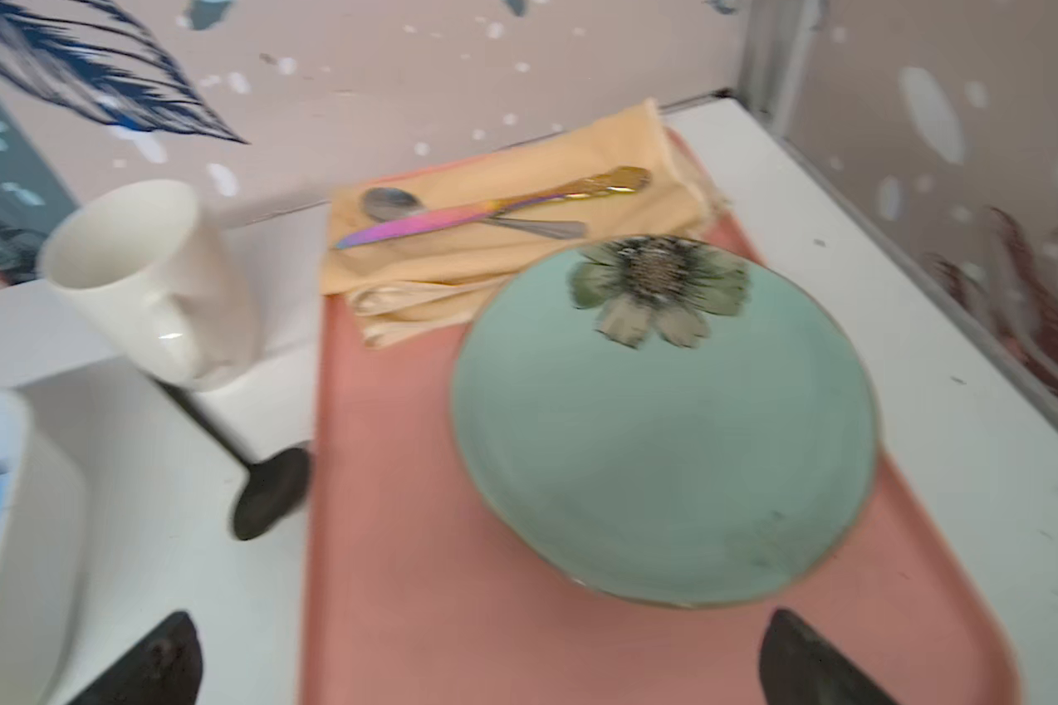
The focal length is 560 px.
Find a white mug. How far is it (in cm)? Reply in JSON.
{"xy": [161, 320], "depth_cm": 26.2}
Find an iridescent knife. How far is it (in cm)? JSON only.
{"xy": [626, 178], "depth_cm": 40.1}
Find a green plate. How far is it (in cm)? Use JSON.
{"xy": [676, 466], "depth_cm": 26.5}
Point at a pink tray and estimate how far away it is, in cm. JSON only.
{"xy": [504, 697], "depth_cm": 22.5}
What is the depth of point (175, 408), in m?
0.34
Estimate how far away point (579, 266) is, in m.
0.34
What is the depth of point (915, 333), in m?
0.30
